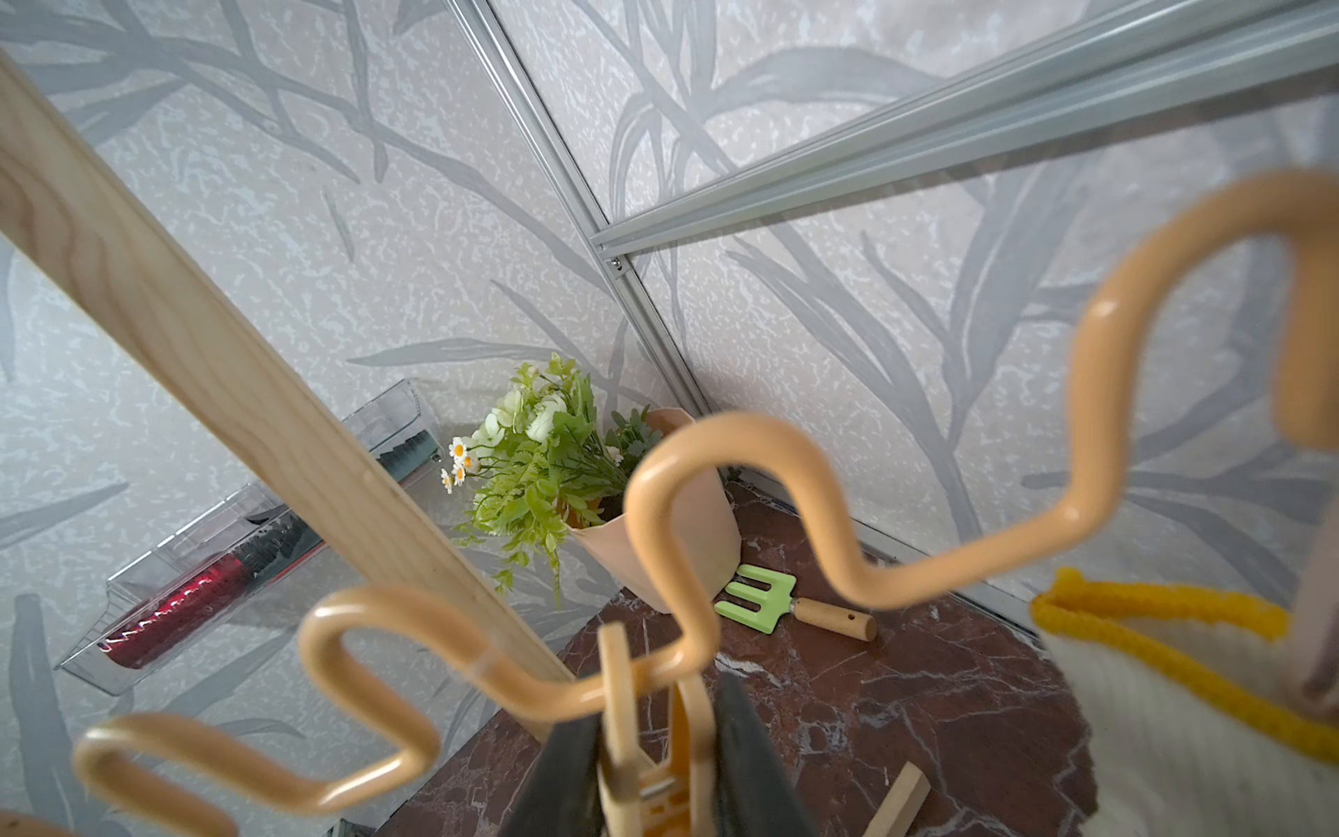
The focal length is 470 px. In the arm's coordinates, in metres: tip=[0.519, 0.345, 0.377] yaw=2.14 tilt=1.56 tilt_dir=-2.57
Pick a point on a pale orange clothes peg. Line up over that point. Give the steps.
Pale orange clothes peg: pixel (619, 695)
Spot straight below the gripper: (656, 689)
Offset right in the image ≈ 0.002 m
Offset up in the image ≈ -0.012 m
Image right, in the arm's axes = (cos(yaw), sin(yaw)) = (cos(2.14), sin(2.14)) = (-0.539, 0.842)
Image up, in the arm's axes = (-sin(yaw), cos(yaw)) = (-0.842, -0.539)
Move = offset right × image right + offset up × image up = 0.002 × (-0.539, 0.842) + (-0.012) × (-0.842, -0.539) = (0.009, 0.008) m
New position = tip + move = (0.519, 0.345) + (0.009, 0.008) = (0.528, 0.353) m
Distance to move = √(0.009² + 0.008²) = 0.012 m
Lined up already (within 0.02 m)? 0.012 < 0.02, so yes
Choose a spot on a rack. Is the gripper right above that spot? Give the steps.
Rack: pixel (181, 319)
Spot straight below the gripper: (656, 689)
Offset right in the image ≈ -0.079 m
Offset up in the image ≈ 0.054 m
Image right, in the arm's axes = (cos(yaw), sin(yaw)) = (cos(2.14), sin(2.14)) = (-0.539, 0.842)
Image up, in the arm's axes = (-sin(yaw), cos(yaw)) = (-0.842, -0.539)
Move = offset right × image right + offset up × image up = -0.079 × (-0.539, 0.842) + 0.054 × (-0.842, -0.539) = (-0.003, -0.096) m
New position = tip + move = (0.519, 0.345) + (-0.003, -0.096) = (0.516, 0.249) m
Distance to move = √((-0.003)² + (-0.096)²) = 0.096 m
Lined up (within 0.02 m)? 0.096 ≥ 0.02, so no
